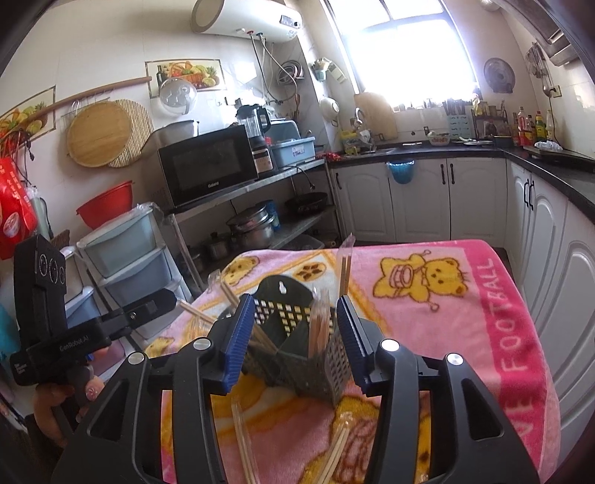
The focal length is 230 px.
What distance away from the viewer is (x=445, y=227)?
1.266 meters

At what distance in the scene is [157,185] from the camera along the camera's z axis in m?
0.851

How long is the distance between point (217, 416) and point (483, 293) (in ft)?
1.674

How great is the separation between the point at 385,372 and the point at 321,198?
5.093ft

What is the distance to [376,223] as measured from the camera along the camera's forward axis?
5.193ft

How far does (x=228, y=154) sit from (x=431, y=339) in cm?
93.5

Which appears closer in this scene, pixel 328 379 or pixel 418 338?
pixel 328 379

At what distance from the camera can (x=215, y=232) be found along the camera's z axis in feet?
4.054

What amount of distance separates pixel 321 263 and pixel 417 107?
68.25 inches

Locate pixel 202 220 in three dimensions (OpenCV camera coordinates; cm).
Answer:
(-54.9, -14.6, 126.6)

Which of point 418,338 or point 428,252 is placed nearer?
point 418,338

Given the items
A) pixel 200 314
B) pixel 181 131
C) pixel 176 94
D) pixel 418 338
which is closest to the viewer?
pixel 200 314

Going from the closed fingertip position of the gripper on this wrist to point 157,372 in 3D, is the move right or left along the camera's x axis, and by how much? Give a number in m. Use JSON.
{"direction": "left", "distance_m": 0.053}

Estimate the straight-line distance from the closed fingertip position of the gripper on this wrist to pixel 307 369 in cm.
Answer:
14.5

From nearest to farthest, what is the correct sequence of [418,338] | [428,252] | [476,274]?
1. [418,338]
2. [476,274]
3. [428,252]

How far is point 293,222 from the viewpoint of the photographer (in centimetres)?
150.1

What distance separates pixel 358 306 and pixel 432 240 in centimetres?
126.1

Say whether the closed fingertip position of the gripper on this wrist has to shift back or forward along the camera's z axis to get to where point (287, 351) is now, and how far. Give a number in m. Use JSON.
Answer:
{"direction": "forward", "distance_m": 0.125}

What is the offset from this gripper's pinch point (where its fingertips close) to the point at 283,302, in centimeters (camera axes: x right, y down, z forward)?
(-1.7, 4.2, 17.6)

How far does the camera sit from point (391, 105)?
1.570 metres

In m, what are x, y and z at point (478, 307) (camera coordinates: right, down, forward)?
(0.327, 0.112, 0.301)

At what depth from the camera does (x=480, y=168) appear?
3.129 ft

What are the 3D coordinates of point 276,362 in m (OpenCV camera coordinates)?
(-0.024, 0.149, 0.262)

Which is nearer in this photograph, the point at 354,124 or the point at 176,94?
the point at 176,94

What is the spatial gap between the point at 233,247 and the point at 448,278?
1.080m

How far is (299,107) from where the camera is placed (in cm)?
172.1

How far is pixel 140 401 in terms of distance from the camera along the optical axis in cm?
4.8
